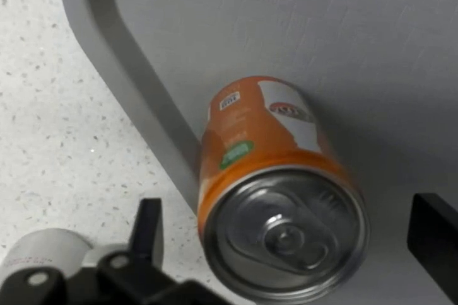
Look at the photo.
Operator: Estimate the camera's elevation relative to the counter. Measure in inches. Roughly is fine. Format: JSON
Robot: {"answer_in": 9}
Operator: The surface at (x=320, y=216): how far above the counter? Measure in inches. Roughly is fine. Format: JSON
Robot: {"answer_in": 4}
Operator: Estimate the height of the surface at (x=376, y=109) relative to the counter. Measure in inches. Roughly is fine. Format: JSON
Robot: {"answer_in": 0}
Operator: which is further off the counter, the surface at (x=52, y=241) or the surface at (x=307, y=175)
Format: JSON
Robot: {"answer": "surface at (x=307, y=175)"}
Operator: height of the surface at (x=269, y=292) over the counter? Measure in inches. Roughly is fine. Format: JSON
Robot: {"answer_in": 4}
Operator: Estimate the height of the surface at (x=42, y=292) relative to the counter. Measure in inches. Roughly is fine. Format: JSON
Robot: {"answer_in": 6}
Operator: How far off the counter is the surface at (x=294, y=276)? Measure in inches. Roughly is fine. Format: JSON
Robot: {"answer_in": 4}
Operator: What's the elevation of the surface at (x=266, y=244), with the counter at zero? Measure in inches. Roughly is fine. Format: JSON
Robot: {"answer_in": 4}
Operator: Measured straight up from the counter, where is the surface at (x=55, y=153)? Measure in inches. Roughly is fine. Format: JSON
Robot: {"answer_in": 0}
